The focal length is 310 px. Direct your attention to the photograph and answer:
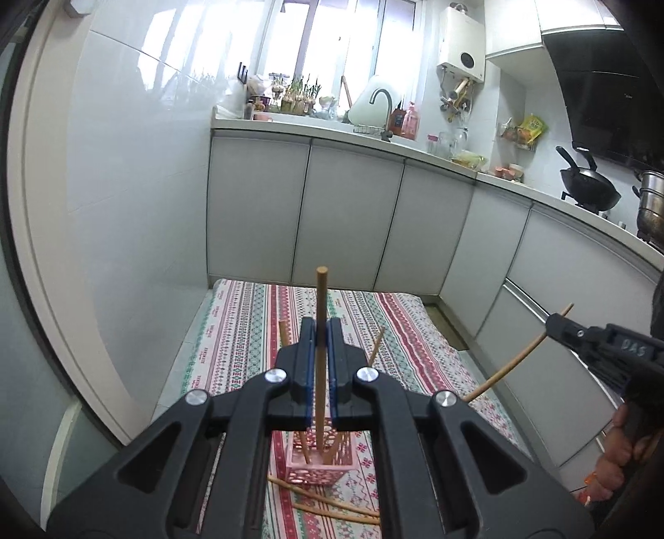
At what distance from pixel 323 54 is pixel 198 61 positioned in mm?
1070

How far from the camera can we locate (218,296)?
1.962ft

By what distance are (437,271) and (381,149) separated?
666mm

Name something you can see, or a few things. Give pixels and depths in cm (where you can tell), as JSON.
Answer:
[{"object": "striped patterned cloth", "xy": [390, 332], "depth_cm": 58.7}, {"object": "white tiled wall", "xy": [137, 207], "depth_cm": 45.8}, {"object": "sink tap", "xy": [388, 113], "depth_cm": 120.0}, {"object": "pink perforated holder", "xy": [320, 467], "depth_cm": 20.6}, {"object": "wooden chopstick", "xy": [321, 290]}, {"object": "wok", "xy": [589, 187]}]

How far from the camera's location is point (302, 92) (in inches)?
49.95

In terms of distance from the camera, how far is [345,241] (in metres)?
1.083

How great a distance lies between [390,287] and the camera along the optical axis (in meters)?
1.212

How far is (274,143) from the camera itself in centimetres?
88.0

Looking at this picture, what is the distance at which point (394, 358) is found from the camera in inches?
20.09

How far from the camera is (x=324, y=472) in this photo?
214 millimetres

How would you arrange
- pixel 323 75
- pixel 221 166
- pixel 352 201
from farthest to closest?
pixel 323 75, pixel 352 201, pixel 221 166

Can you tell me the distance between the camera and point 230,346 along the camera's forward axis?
0.463 m

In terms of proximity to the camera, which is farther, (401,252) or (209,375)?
(401,252)

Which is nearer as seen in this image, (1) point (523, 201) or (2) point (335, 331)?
(2) point (335, 331)

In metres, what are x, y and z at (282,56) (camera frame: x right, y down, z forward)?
(-0.223, -1.275, 1.210)

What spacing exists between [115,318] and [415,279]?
3.963ft

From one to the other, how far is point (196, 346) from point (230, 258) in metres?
0.663

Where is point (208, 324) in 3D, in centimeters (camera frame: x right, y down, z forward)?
(-23.2, 13.3, 50.0)
